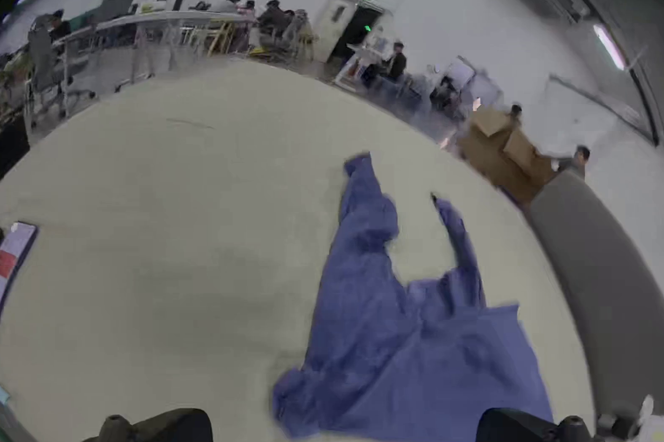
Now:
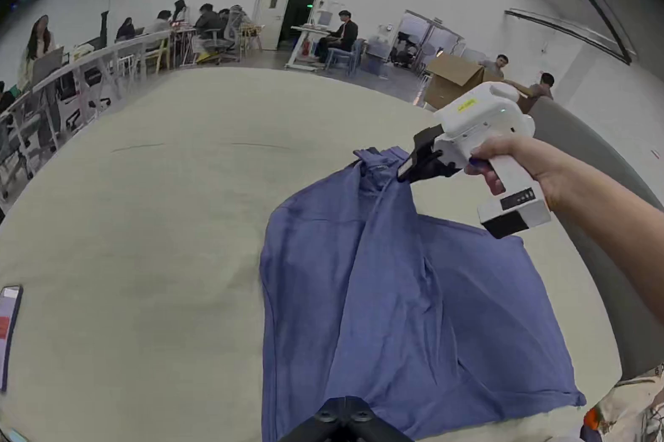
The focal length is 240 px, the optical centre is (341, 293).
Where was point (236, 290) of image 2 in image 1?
[261, 294]
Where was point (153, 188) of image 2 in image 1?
[189, 167]
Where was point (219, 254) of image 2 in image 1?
[249, 254]
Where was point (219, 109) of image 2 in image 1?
[263, 106]
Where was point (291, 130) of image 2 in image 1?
[328, 148]
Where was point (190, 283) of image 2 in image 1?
[216, 276]
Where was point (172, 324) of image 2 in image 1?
[191, 312]
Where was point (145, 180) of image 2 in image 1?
[181, 157]
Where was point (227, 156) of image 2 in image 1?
[266, 157]
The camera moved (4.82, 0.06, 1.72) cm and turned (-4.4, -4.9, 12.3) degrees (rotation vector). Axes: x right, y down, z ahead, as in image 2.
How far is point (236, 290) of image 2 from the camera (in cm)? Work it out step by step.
Match in image 1: (261, 294)
Lens distortion: too large to triangulate
Depth ≈ 24.9 cm
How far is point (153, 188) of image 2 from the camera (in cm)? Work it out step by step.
Match in image 1: (189, 167)
Lens distortion: too large to triangulate
Depth ≈ 28.1 cm
